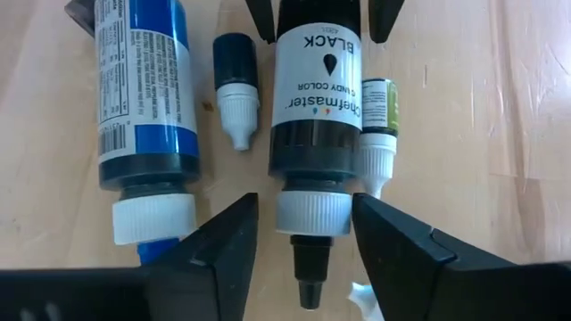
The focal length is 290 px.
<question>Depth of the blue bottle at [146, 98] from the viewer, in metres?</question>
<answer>Around 0.096 metres.</answer>
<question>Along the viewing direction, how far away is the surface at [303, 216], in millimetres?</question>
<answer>Around 93 millimetres.</answer>
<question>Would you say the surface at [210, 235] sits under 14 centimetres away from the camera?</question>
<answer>Yep.</answer>
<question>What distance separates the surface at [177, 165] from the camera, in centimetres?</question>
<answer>Around 9.7 centimetres.</answer>
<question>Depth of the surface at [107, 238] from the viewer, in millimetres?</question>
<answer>Around 118 millimetres.</answer>
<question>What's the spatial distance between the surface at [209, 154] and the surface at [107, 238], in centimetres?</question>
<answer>Around 5.3 centimetres.</answer>
